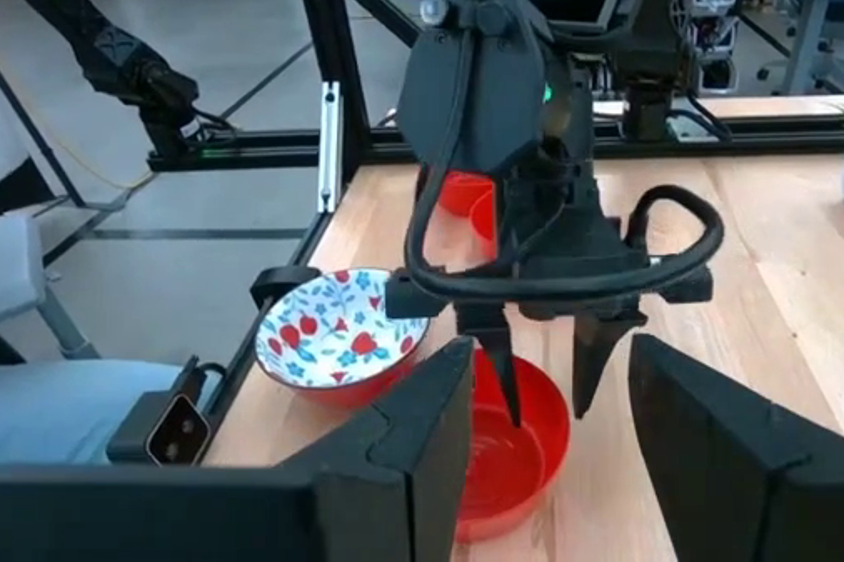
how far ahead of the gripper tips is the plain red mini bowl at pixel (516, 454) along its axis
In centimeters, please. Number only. 18.3
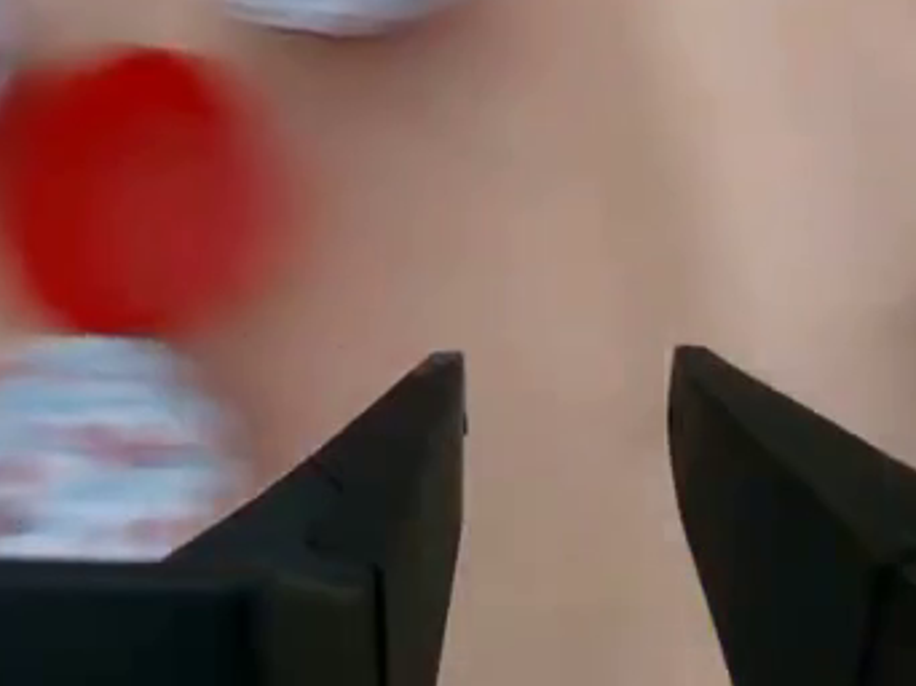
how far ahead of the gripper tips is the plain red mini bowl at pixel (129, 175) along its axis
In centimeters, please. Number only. 27.0
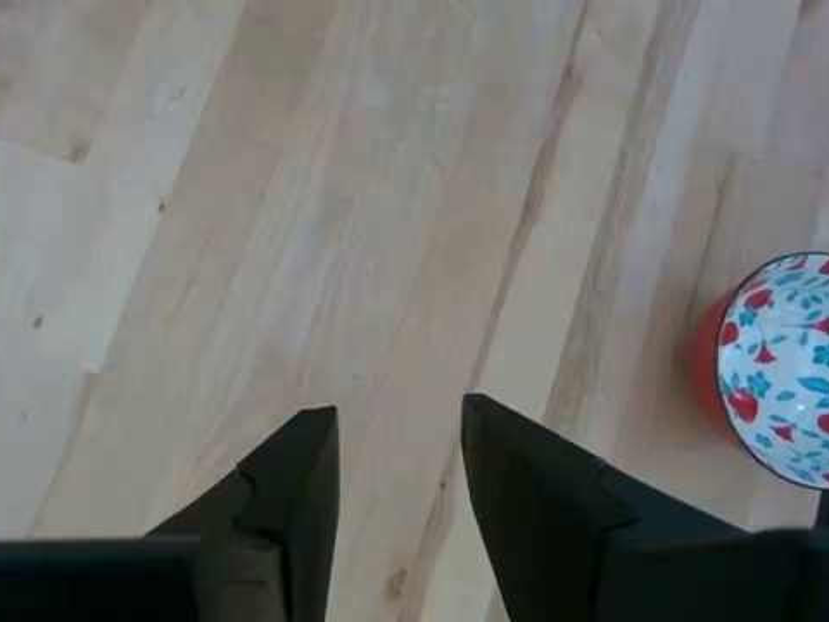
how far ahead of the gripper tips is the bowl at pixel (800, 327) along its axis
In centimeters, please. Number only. 20.4
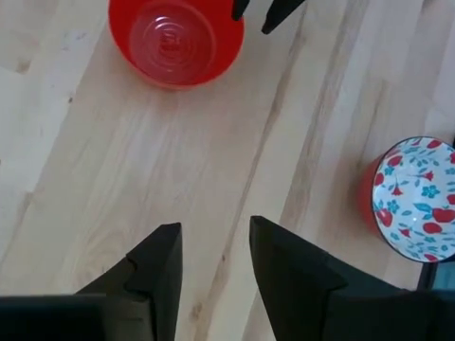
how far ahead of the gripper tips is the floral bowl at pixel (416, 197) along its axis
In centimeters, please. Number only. 20.7
